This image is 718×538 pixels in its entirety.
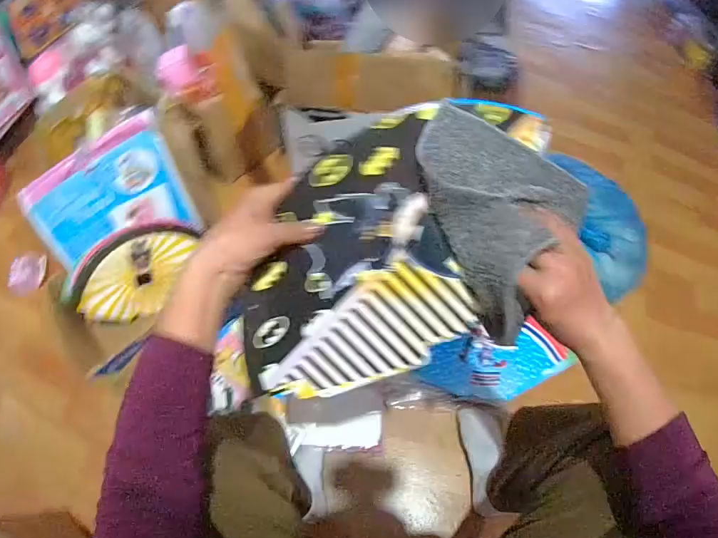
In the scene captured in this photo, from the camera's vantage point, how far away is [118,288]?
2.801 ft

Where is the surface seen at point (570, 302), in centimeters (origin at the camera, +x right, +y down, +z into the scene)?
(17.4, 2.5, 33.0)

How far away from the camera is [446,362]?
2.825ft

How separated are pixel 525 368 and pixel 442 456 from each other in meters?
0.24

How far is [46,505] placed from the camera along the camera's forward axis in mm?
754

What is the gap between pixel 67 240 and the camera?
2.475 ft

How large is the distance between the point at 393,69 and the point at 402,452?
0.79m

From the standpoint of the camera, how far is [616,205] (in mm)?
915

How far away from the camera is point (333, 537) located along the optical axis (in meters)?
0.68

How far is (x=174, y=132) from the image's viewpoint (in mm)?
849

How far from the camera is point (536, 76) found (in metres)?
1.33

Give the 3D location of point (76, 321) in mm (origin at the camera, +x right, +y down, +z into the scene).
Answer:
(-621, 102, 814)

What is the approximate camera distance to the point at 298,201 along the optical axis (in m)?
0.40

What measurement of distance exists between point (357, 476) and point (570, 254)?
2.001 feet

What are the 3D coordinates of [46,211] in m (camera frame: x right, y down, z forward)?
(-0.607, -0.127, 0.689)
